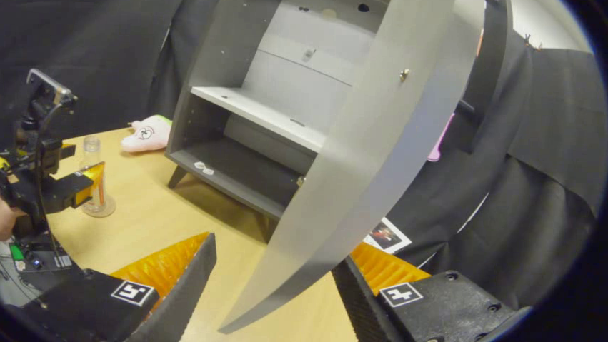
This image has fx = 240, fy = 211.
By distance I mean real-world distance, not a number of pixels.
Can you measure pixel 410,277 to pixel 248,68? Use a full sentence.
Pixel 410,277 and pixel 248,68 sit about 76.6 cm from each other.
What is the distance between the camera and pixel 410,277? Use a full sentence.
Pixel 410,277 has a depth from the camera of 9.2 cm.
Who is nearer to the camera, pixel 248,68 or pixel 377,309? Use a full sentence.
Of pixel 248,68 and pixel 377,309, nearest the camera position is pixel 377,309.
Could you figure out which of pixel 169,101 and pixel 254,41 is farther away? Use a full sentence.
Of pixel 169,101 and pixel 254,41, the more distant from the viewpoint is pixel 169,101.
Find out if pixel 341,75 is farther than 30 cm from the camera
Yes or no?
yes
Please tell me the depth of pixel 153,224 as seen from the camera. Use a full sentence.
Along the camera's viewing axis, pixel 153,224 is 42.9 cm out.
